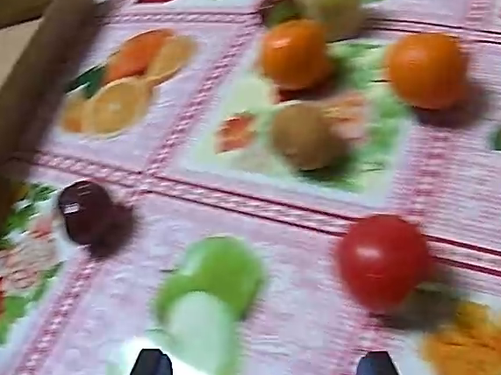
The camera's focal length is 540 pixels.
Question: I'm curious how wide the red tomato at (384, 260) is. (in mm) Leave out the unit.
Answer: 29

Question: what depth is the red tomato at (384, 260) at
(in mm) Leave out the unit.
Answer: 160

